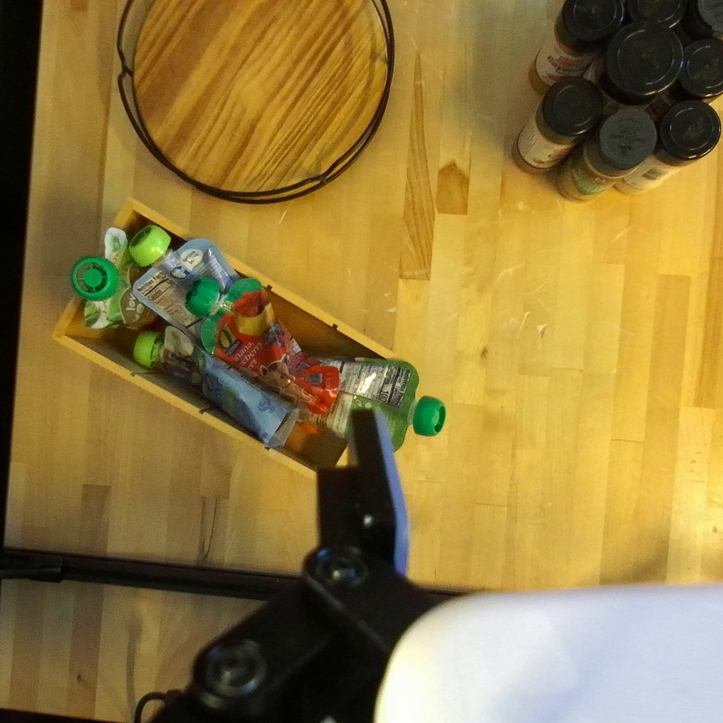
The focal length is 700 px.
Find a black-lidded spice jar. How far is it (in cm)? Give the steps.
Position in the image: (571, 106)
Endpoints: (537, 107), (576, 143)
Size in pixels = √((576 − 537)² + (143 − 107)²) = 53 px
Actual size ≈ 4.0 cm
Depth = focal length × actual size ÷ size in pixels = 700 × 4.0 ÷ 53 = 52.8 cm
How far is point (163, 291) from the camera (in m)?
0.556
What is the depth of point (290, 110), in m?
0.626
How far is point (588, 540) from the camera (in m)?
0.630
